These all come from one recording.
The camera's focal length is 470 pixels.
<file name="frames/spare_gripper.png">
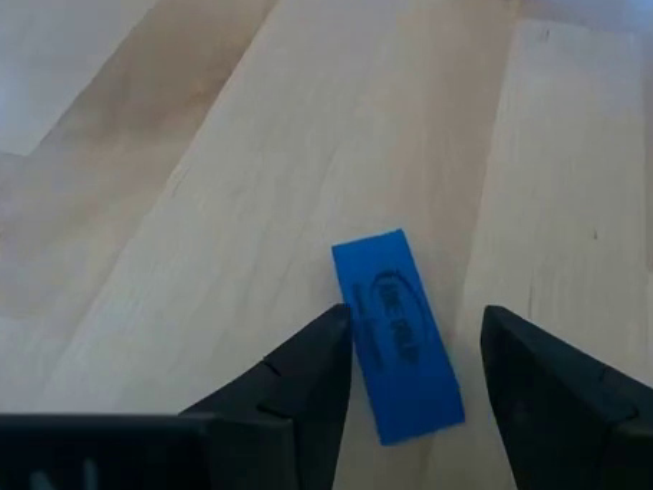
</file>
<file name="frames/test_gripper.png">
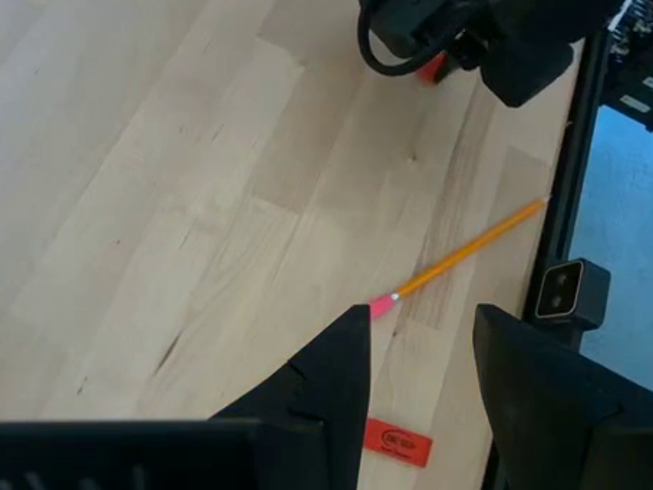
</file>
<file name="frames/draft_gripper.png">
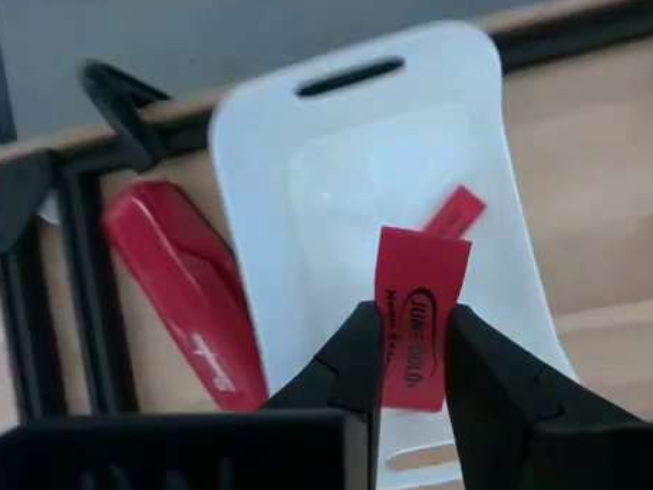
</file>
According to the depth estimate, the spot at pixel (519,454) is 2.3 inches from the camera.
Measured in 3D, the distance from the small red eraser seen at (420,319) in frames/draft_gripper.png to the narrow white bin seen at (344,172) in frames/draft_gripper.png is 7.9 inches.
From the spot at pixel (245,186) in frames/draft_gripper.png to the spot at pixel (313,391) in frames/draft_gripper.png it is 7.4 inches.
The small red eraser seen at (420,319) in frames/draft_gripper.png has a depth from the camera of 3.9 inches.
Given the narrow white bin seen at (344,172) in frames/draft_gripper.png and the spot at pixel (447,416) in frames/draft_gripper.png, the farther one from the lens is the narrow white bin seen at (344,172) in frames/draft_gripper.png.
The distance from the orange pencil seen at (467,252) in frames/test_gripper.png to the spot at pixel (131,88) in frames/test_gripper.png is 11.2 inches.
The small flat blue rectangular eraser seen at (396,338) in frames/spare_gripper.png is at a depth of 4.4 inches.
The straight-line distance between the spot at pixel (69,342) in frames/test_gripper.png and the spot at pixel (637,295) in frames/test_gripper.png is 57.8 inches.
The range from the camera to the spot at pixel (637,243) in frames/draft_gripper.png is 9.7 inches.
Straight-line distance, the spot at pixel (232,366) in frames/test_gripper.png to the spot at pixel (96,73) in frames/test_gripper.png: 9.4 inches.
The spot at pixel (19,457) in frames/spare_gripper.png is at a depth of 1.5 inches.
